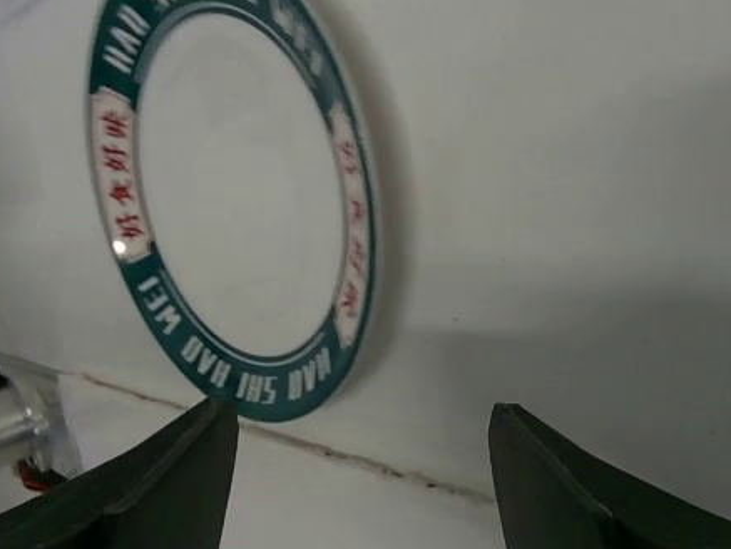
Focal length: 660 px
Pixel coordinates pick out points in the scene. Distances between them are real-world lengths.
Q: Determine the distance from the spot at 134,138 to the spot at 616,241.
A: Going straight from the spot at 134,138 to the spot at 616,241 covers 22.4 cm.
Q: Quick one: the spot at 134,138 nearer the lens than the spot at 24,330?
A: yes
Q: The spot at 601,387 and the spot at 74,430: which one is nearer to the camera?
A: From the camera's viewpoint, the closer of the spot at 601,387 and the spot at 74,430 is the spot at 601,387.
